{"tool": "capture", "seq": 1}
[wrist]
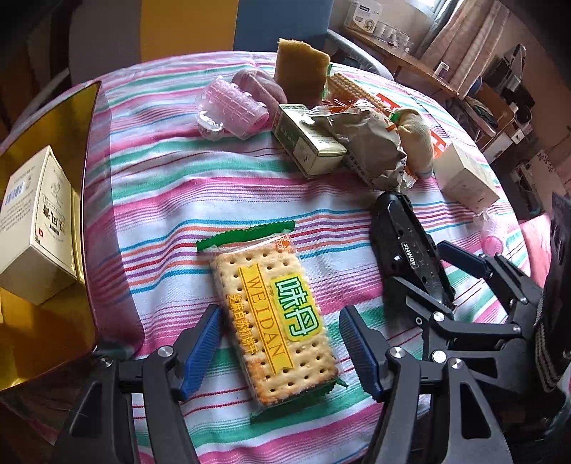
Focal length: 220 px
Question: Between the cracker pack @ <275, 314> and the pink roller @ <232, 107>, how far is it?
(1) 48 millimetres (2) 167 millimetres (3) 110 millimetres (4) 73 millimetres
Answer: (2) 167 millimetres

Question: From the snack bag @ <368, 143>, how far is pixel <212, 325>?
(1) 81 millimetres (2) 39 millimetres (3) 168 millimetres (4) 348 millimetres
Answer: (3) 168 millimetres

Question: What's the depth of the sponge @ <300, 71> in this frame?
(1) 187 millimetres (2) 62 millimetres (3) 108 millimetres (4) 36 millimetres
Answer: (1) 187 millimetres

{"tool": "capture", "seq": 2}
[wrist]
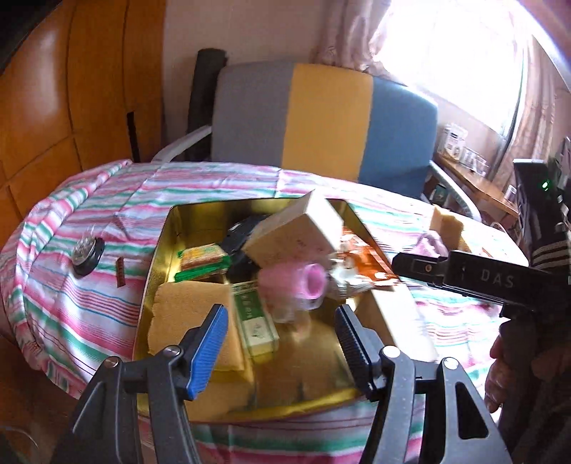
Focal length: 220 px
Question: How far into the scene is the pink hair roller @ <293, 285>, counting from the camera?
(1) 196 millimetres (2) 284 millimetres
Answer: (1) 196 millimetres

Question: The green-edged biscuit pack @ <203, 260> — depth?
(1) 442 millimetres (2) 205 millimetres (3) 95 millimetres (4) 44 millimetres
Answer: (2) 205 millimetres

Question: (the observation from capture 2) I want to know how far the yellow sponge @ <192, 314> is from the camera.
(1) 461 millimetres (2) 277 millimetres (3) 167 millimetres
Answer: (3) 167 millimetres

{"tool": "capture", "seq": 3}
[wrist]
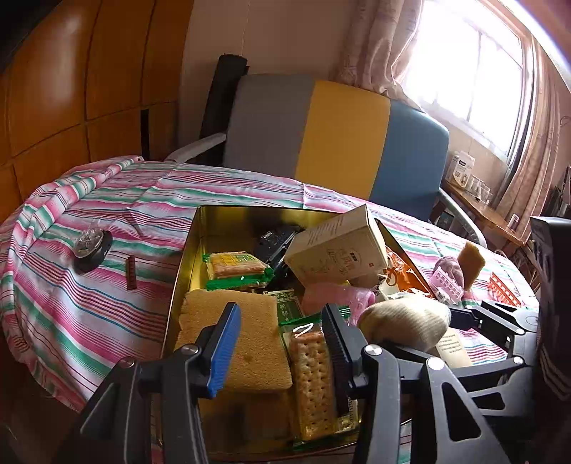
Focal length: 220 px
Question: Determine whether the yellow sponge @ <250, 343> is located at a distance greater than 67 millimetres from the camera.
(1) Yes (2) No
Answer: (1) Yes

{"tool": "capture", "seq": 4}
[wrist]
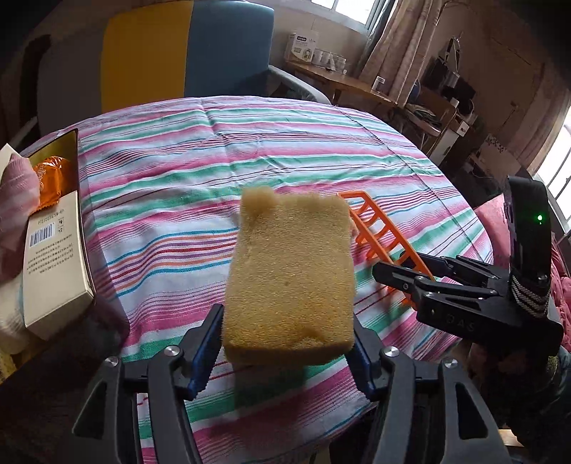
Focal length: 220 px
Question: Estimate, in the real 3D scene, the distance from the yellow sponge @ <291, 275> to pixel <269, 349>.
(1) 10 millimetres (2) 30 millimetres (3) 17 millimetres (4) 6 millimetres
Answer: (2) 30 millimetres

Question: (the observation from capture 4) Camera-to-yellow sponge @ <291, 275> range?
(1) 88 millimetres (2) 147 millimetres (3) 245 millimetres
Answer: (1) 88 millimetres

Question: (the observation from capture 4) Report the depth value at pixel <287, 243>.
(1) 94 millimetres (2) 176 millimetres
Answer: (1) 94 millimetres

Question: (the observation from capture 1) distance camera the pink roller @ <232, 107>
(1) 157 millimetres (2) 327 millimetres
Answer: (1) 157 millimetres

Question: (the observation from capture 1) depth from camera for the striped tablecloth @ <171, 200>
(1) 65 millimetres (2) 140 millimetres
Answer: (2) 140 millimetres

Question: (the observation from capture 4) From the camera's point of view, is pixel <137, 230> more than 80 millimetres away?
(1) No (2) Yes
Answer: (2) Yes

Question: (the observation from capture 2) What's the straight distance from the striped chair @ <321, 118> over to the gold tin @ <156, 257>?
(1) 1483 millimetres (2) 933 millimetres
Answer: (2) 933 millimetres

